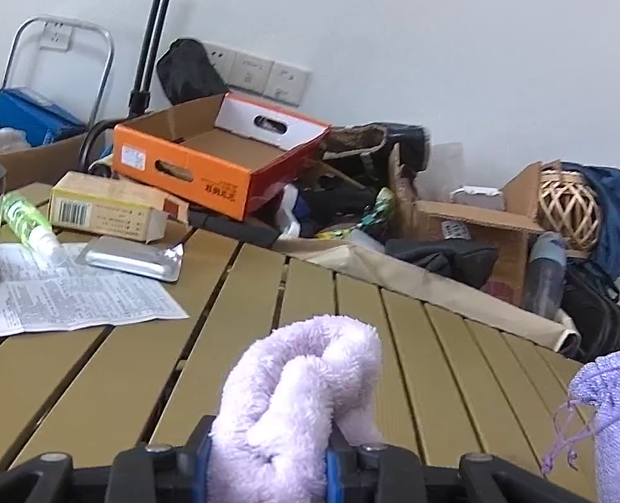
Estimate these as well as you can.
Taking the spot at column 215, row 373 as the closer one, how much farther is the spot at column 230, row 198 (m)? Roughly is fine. About 0.29 m.
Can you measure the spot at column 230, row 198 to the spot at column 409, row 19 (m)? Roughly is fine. About 0.70 m.
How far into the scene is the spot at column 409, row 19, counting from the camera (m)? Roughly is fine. About 1.00 m.
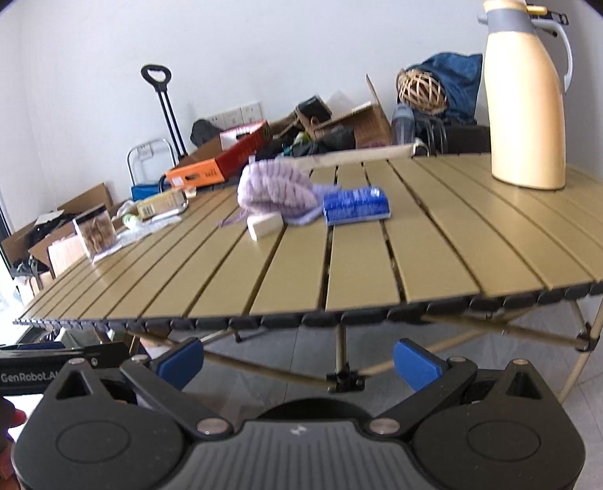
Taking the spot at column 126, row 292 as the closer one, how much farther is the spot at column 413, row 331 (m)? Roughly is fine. About 0.49 m.
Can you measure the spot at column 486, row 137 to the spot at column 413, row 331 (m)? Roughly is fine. About 0.65 m.
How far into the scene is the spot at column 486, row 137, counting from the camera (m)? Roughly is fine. About 0.74 m.
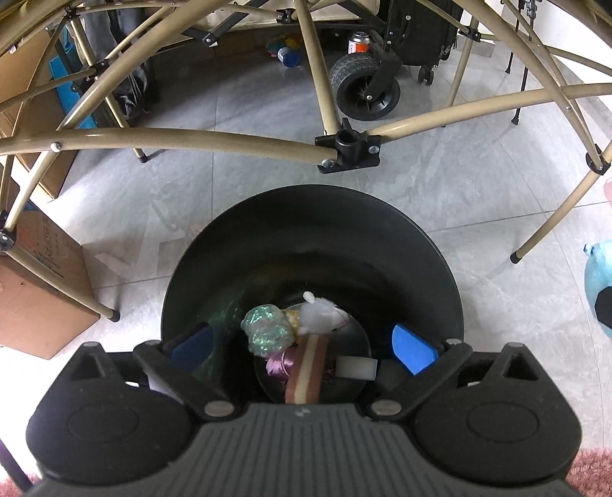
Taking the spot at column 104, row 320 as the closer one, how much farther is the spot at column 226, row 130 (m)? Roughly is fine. About 0.22 m.
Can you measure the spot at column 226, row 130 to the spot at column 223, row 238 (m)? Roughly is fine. About 0.56 m.
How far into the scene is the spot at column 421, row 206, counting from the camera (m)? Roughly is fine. About 0.56 m.
